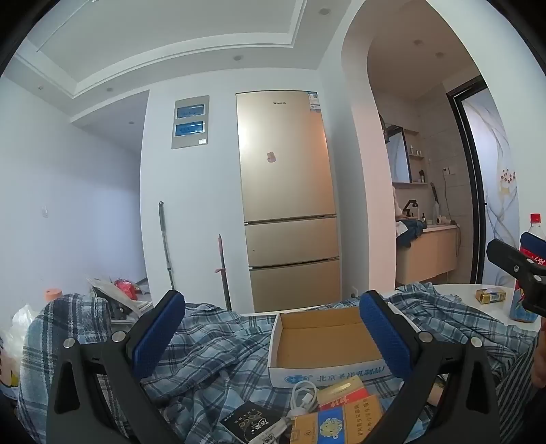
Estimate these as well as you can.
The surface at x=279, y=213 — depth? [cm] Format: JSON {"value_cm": 115}
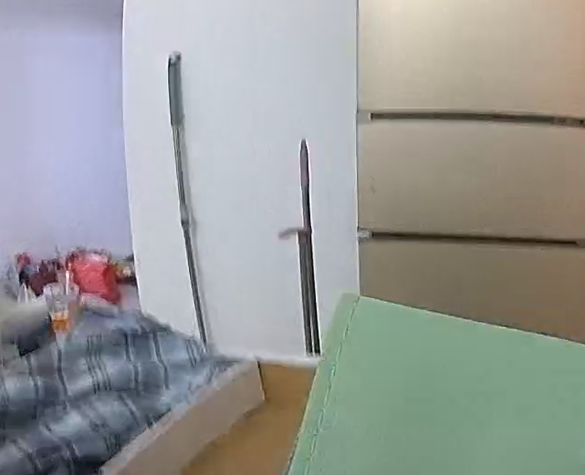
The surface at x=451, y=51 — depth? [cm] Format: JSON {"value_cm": 104}
